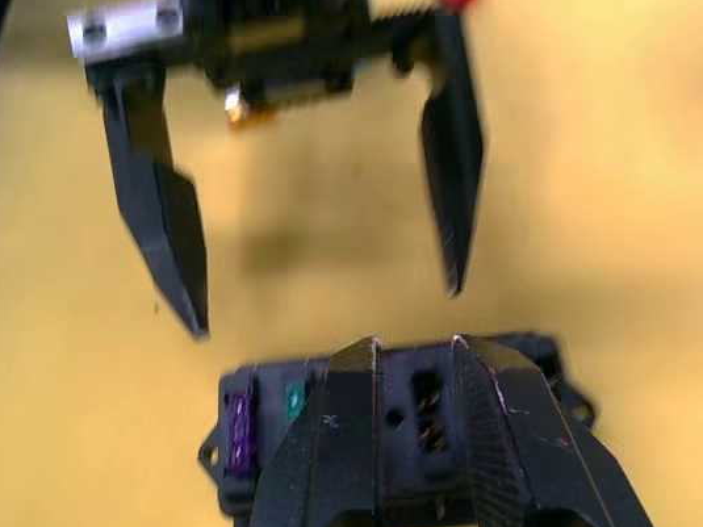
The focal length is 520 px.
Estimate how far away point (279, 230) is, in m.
0.186
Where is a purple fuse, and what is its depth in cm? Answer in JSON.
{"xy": [238, 412], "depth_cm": 13.1}
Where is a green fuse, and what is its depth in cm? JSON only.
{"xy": [294, 392], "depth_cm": 13.5}
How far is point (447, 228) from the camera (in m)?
0.141
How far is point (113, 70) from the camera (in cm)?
13.5
